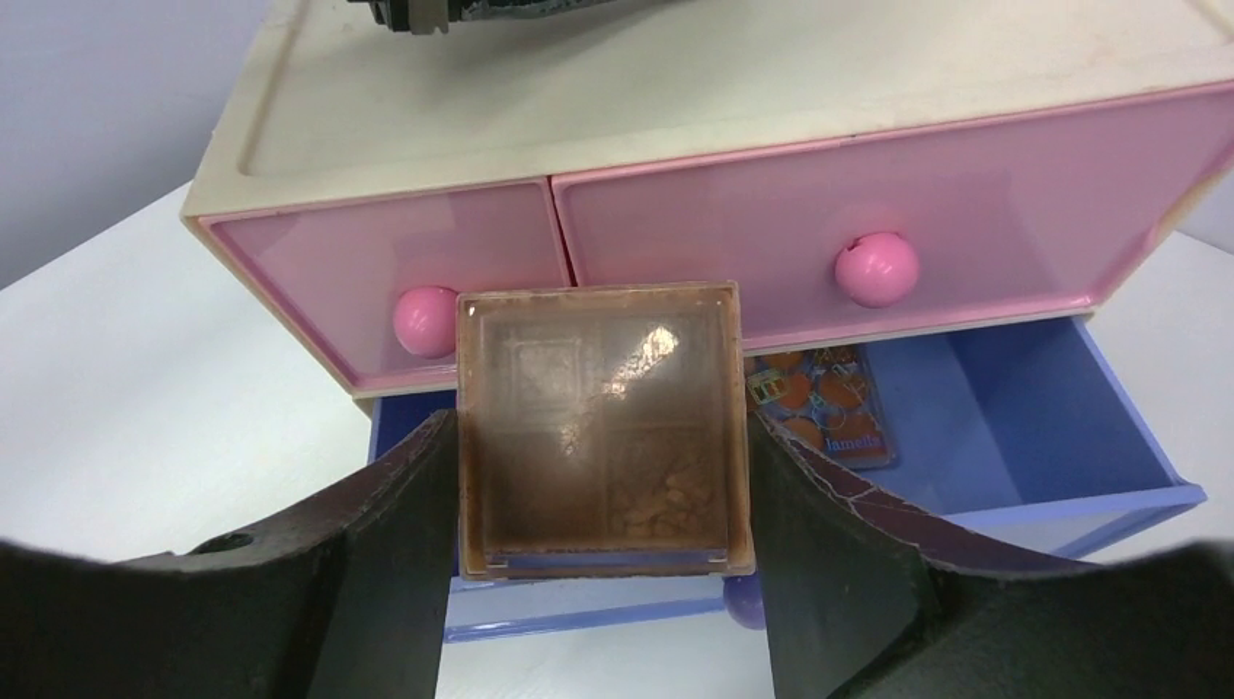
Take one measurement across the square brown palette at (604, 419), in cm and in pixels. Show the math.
Physical size ≈ 6.3 cm
Edges: (602, 289), (608, 577)
Size in pixels = sqrt((608 - 602)^2 + (577 - 289)^2) = 288 px
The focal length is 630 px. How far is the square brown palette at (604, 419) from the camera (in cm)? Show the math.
Depth = focal length * physical size / size in pixels = 630 * 6.3 / 288 = 13.8 cm
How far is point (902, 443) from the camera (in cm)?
24.6
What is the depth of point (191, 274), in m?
0.457
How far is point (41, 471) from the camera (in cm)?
37.8
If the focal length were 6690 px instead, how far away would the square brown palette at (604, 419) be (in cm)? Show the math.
Depth = focal length * physical size / size in pixels = 6690 * 6.3 / 288 = 146.3 cm
